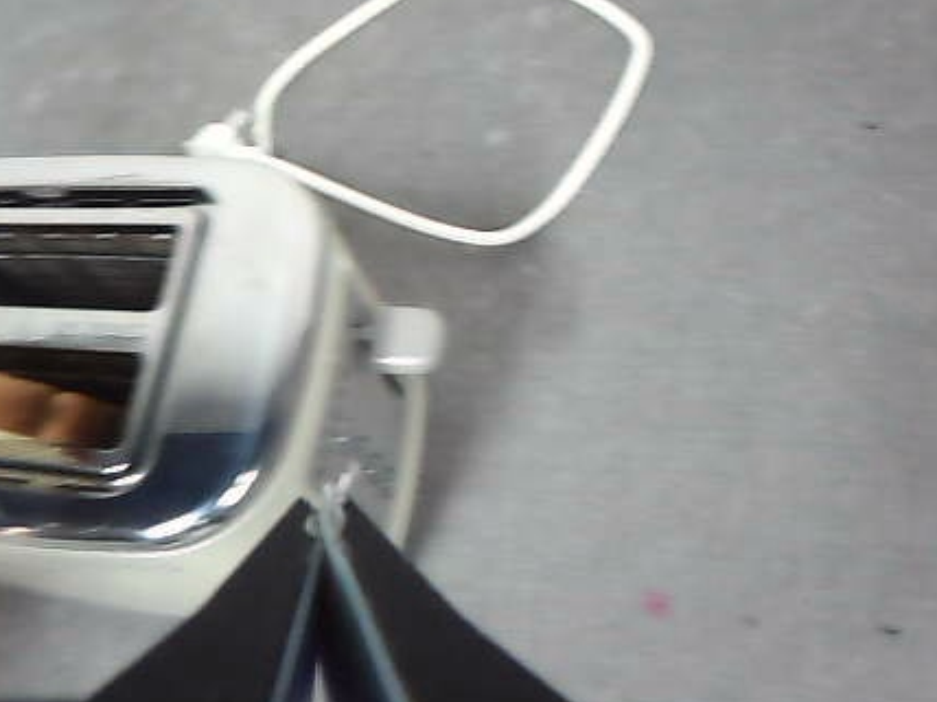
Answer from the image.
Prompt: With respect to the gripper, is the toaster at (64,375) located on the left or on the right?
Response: The toaster at (64,375) lies to the gripper's left.

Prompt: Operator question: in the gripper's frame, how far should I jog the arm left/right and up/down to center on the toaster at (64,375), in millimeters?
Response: The alignment correction needed for the toaster at (64,375) in the gripper's own frame is 101 millimeters left and 76 millimeters down.

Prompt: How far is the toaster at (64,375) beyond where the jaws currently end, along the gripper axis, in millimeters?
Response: The gripper's remaining advance to be level with the toaster at (64,375) is 218 millimeters.

